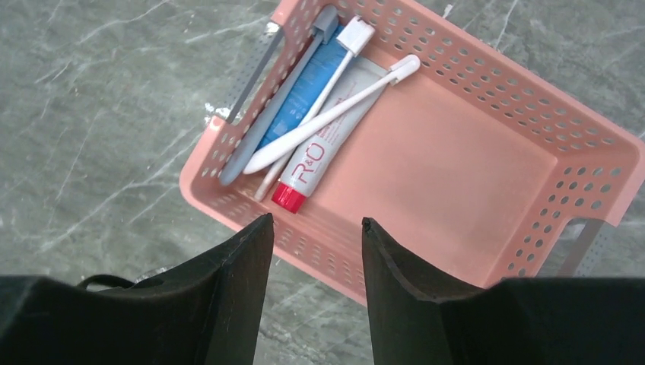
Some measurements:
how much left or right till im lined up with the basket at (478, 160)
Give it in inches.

6.0 in to the right

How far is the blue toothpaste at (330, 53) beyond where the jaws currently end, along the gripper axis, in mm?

About 200 mm

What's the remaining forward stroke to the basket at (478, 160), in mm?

About 142 mm

